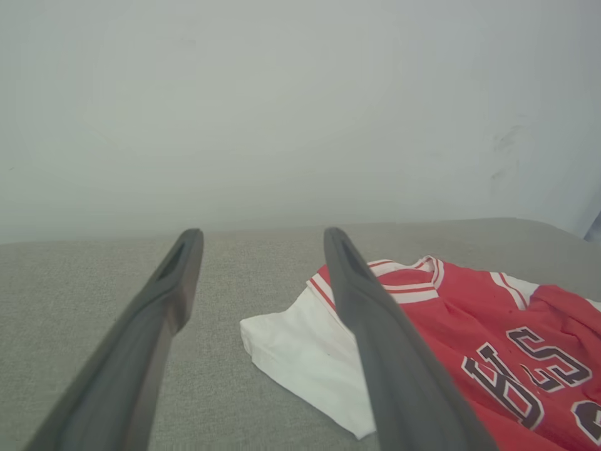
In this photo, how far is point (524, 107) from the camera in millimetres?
726

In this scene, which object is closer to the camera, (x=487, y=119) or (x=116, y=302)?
(x=116, y=302)

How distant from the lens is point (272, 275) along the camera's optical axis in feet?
1.200

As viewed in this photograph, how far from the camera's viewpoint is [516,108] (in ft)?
2.362

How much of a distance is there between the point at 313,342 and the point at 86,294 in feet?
0.785

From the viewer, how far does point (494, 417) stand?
22.7cm

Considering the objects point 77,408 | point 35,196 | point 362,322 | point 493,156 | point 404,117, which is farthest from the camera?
point 493,156

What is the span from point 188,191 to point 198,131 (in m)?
0.122

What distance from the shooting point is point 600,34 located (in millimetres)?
689

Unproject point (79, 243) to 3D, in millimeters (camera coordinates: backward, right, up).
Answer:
(-393, -303, -25)

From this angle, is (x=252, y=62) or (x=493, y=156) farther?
(x=493, y=156)

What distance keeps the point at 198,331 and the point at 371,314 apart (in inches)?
9.65

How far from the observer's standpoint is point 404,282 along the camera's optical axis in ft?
1.120

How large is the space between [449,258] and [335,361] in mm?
266

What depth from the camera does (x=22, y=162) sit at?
47.5 centimetres

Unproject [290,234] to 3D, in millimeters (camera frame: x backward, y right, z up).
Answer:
(-463, -16, -13)

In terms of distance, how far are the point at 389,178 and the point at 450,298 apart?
0.412m

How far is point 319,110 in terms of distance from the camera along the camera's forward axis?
0.586m

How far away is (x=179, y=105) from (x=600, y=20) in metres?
0.933

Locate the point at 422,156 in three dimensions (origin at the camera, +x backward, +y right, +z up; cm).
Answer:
(-70.9, 27.6, 15.8)

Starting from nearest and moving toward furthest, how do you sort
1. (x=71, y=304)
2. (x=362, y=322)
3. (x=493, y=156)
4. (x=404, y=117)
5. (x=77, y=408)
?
(x=77, y=408), (x=362, y=322), (x=71, y=304), (x=404, y=117), (x=493, y=156)

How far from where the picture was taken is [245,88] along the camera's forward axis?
20.74 inches

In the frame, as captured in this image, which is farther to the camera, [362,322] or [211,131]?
[211,131]
